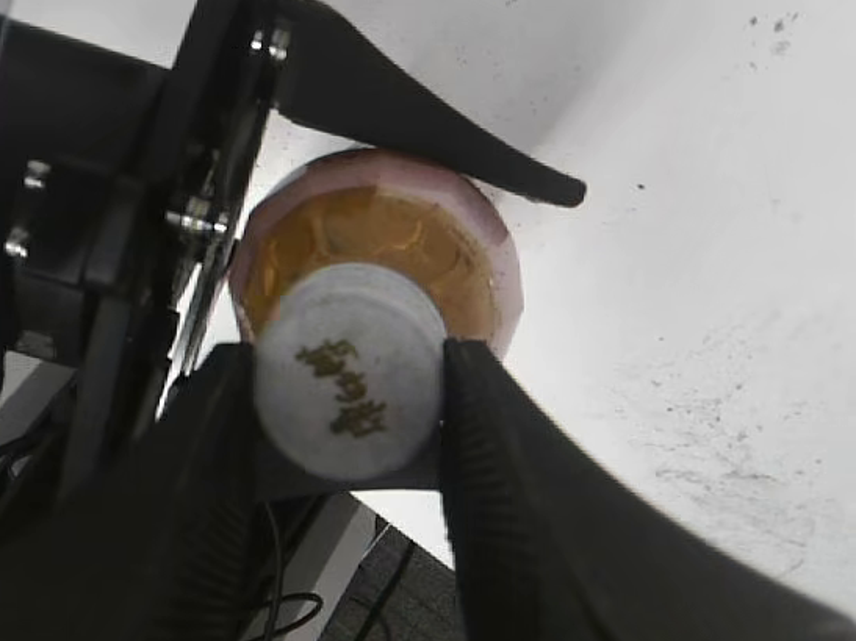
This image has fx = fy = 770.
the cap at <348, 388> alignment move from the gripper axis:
left 0.1 cm, up 1.1 cm
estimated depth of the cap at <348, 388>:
10.6 cm
